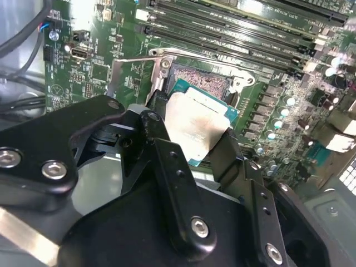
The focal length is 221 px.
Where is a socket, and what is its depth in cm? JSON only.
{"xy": [200, 81], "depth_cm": 20.9}
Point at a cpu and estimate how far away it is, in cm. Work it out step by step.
Location: (194, 125)
Opposite edges: (166, 110), (218, 140)
Size in pixels = sqrt((218 - 166)^2 + (140 - 110)^2) = 60 px
Real size: about 4.1 cm
Distance = focal length * real size / size in pixels = 221 * 4.1 / 60 = 15.1 cm
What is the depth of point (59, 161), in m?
0.066
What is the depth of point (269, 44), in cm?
19.4
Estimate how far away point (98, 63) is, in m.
0.203
